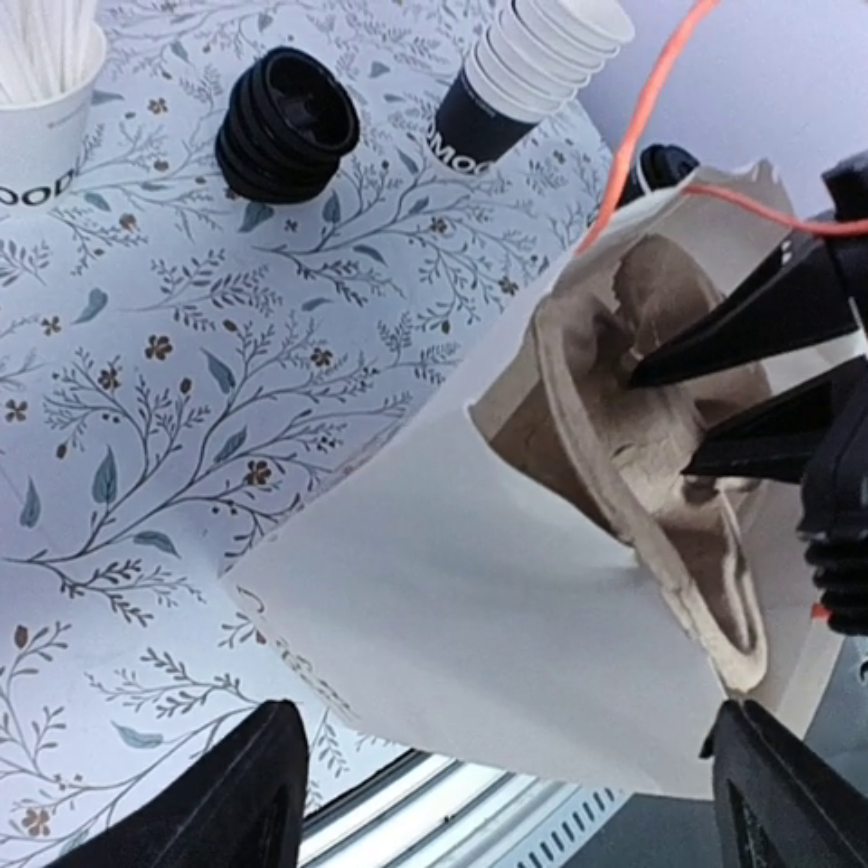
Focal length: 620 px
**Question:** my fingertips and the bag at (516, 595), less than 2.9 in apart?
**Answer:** Yes.

